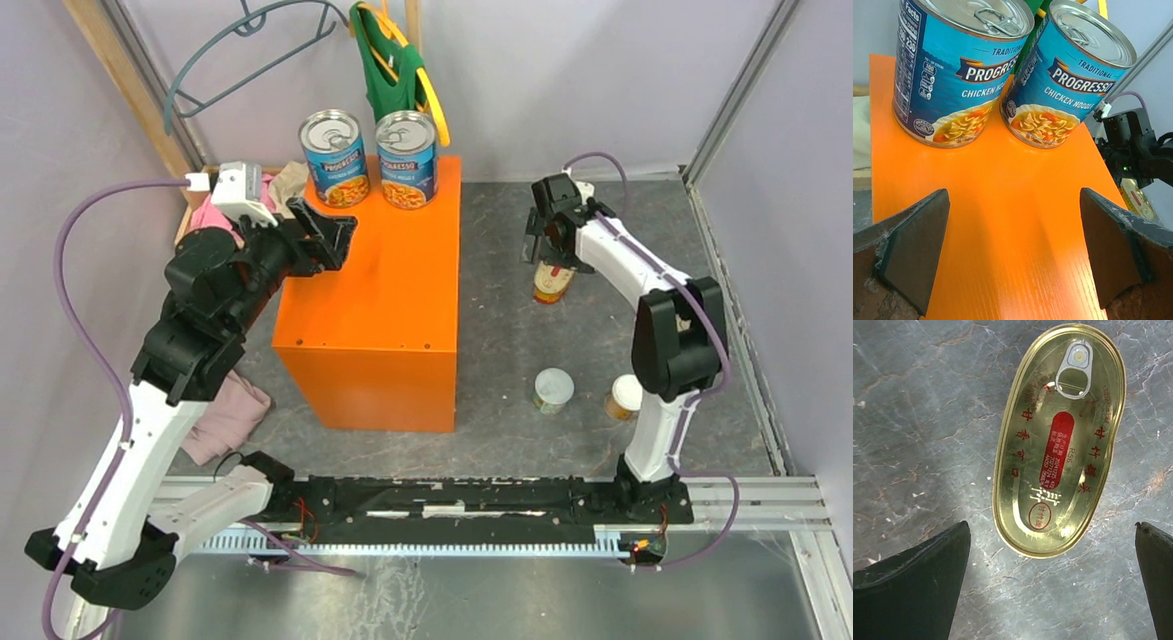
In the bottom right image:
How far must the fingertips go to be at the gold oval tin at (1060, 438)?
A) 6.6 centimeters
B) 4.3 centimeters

A

